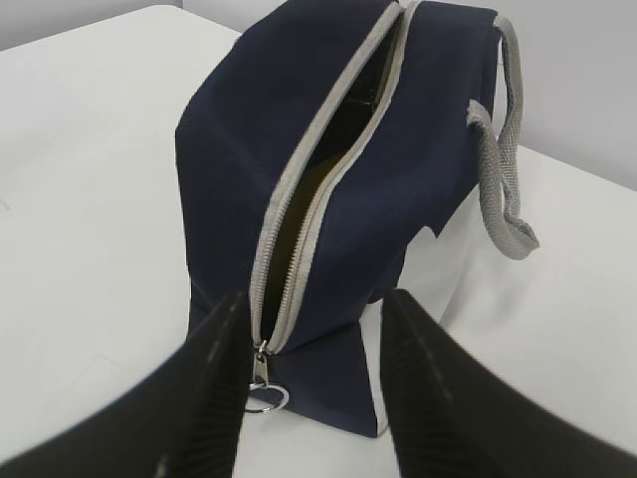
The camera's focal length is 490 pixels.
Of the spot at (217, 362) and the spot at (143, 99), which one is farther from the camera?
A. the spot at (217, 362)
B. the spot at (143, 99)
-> B. the spot at (143, 99)
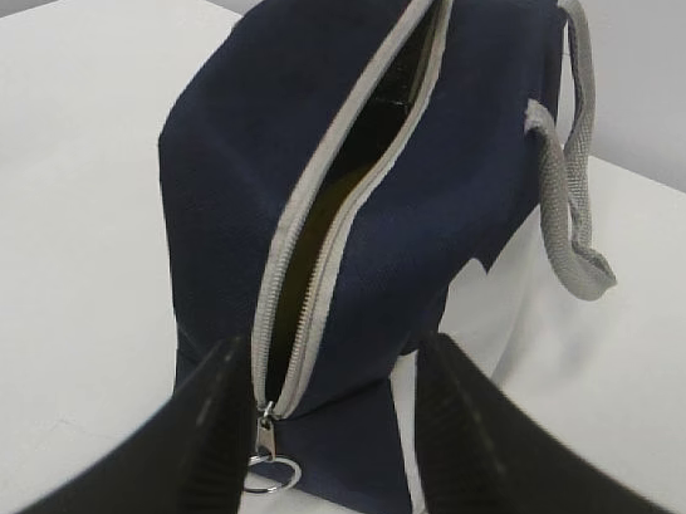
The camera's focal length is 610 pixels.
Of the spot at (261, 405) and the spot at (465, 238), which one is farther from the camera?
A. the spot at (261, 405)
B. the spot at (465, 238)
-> A. the spot at (261, 405)
